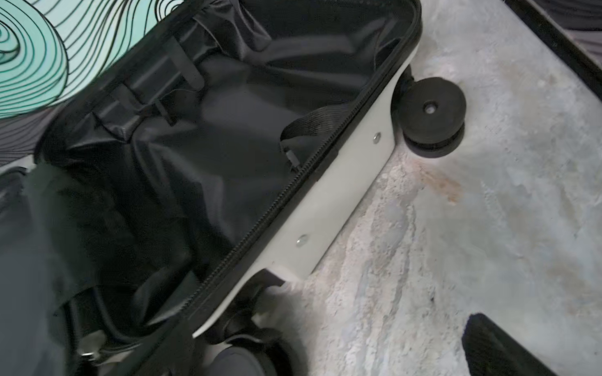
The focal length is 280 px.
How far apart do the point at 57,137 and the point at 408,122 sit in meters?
0.387

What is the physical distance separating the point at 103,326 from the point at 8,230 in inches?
9.21

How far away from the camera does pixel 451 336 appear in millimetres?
196

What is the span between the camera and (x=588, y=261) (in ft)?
0.598

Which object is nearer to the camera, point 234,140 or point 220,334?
point 220,334

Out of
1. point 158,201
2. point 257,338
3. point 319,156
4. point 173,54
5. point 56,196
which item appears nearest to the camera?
point 319,156

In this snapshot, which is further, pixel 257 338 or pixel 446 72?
pixel 446 72

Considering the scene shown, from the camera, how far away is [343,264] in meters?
0.250

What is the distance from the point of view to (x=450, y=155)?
0.842 feet

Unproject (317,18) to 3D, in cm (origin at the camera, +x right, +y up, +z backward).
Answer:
(2.0, 18.4, -31.2)

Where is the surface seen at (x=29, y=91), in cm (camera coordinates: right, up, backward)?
(-50.3, 16.9, -54.3)

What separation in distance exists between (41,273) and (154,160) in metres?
0.164

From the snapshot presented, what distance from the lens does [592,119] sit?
8.63 inches

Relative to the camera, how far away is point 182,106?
380 mm

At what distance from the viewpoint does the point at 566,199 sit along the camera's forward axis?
0.203 m

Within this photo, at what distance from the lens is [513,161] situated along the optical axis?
23.1cm

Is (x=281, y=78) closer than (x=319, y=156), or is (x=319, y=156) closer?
(x=319, y=156)

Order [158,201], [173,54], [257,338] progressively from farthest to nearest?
[173,54]
[158,201]
[257,338]

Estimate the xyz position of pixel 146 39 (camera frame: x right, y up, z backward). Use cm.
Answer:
(-19.9, 18.2, -36.6)

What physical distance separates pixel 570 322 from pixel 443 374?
88 mm

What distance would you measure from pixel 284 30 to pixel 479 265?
335mm

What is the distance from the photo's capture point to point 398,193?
260 millimetres
